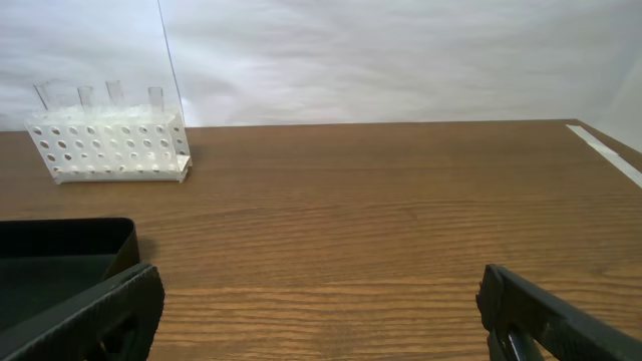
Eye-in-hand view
The off-center distance of the rack at column 108, row 145 from the gripper centerline is 30.0 centimeters to the left.
Measured along the approach axis, the fingertips are short of the rack at column 108, row 145 by 29.9 centimeters.
